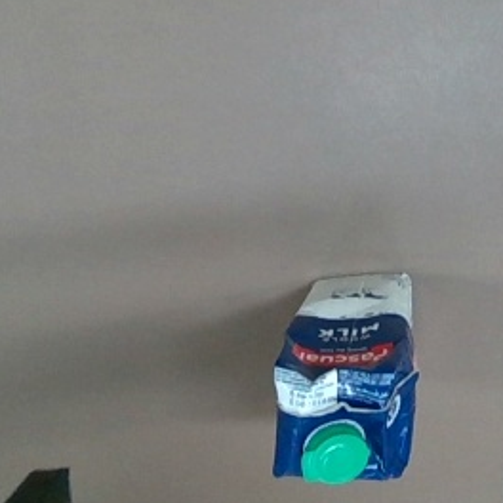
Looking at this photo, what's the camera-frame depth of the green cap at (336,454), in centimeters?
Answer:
37 centimeters
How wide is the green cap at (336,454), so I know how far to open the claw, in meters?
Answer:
0.03 meters
